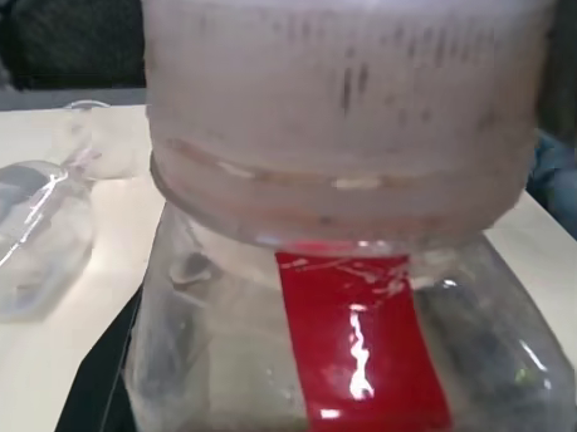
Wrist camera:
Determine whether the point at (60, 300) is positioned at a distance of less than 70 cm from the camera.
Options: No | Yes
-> Yes
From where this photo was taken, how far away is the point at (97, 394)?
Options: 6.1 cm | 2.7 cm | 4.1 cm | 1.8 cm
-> 6.1 cm
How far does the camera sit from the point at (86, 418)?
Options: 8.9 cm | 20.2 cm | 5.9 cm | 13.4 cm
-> 5.9 cm
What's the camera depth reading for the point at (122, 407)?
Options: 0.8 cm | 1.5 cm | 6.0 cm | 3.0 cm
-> 6.0 cm
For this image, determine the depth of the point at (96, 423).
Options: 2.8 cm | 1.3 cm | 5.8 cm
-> 5.8 cm
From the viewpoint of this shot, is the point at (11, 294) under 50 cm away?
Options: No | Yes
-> Yes
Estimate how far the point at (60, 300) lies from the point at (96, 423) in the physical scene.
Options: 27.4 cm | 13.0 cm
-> 27.4 cm
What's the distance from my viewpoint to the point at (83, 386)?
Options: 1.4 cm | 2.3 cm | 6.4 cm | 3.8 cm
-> 6.4 cm
